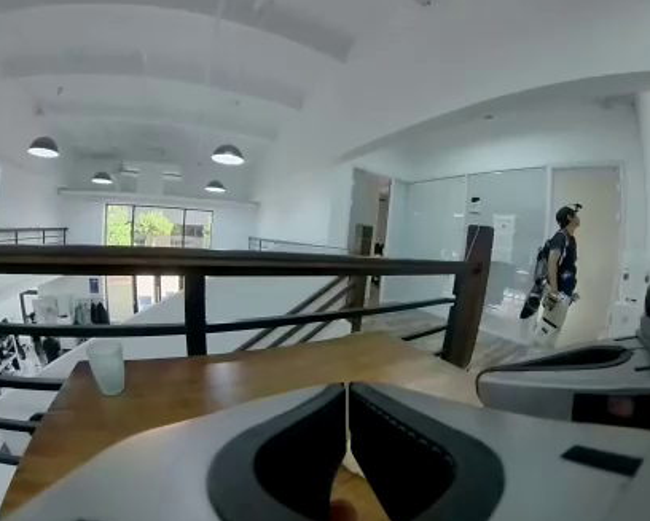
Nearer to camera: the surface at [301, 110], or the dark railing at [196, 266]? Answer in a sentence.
The nearer to the camera, of the surface at [301, 110] and the dark railing at [196, 266], is the dark railing at [196, 266].
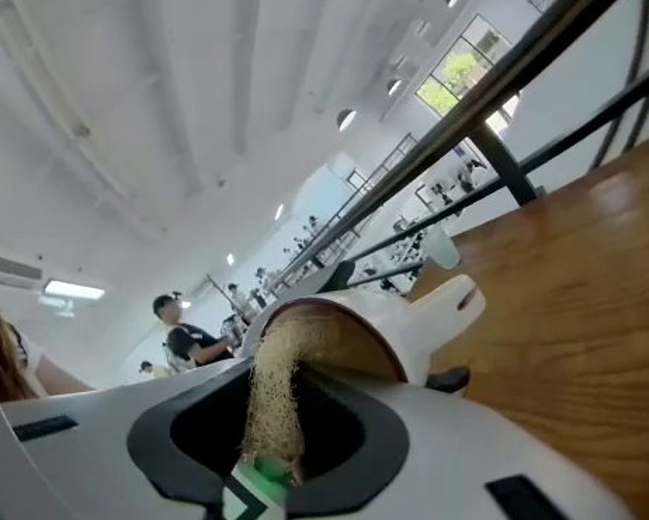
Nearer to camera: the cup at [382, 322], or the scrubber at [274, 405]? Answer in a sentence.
The nearer to the camera, of the cup at [382, 322] and the scrubber at [274, 405], is the scrubber.
